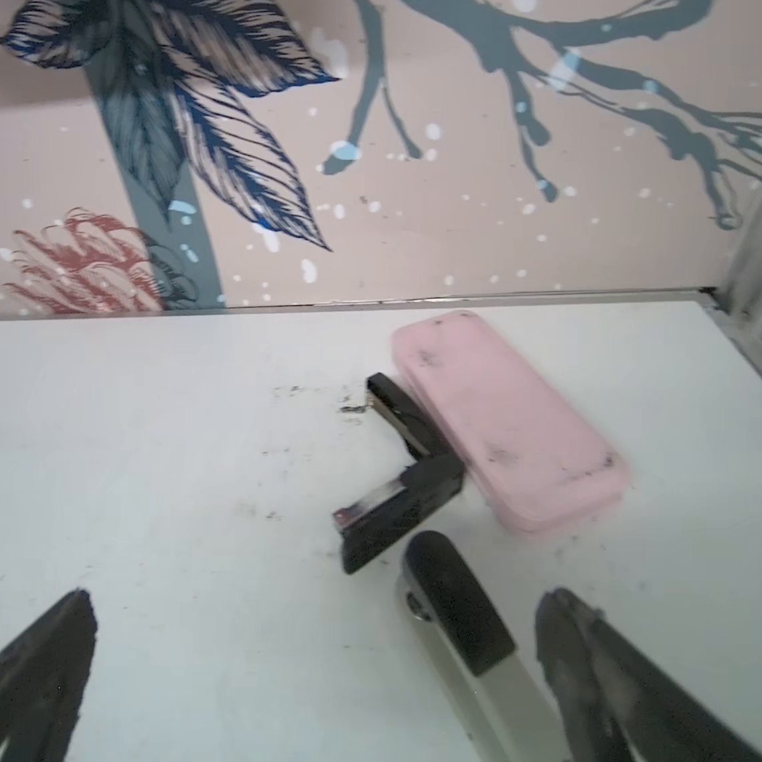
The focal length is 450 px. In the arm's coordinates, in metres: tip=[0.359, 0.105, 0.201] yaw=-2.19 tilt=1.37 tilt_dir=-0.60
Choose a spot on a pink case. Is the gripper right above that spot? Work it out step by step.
Pink case: pixel (542, 462)
Where the gripper would land: below the image
Error right in the image ≈ 0.140 m
Error up in the image ≈ 0.149 m
Image right, in the arm's axes = (cos(yaw), sin(yaw)) = (cos(-2.19), sin(-2.19)) = (-0.580, -0.814)
Image up, in the arm's axes = (-sin(yaw), cos(yaw)) = (0.814, -0.580)
Move = error right · image right + error up · image up = 0.140 · (-0.580, -0.814) + 0.149 · (0.814, -0.580) = (0.040, -0.200) m
Goal = tip + move = (0.359, 0.105) + (0.040, -0.200) = (0.399, -0.095) m
Distance to move = √(0.040² + (-0.200)²) = 0.204 m
Lined up (within 0.02 m)? 0.204 ≥ 0.02, so no
